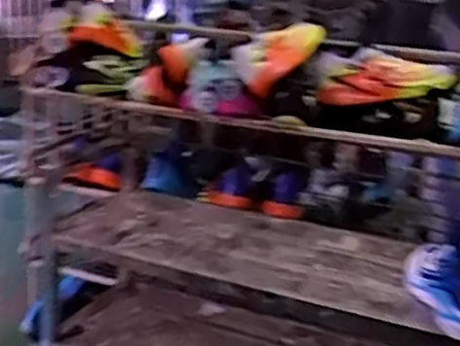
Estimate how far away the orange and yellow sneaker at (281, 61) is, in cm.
134.4
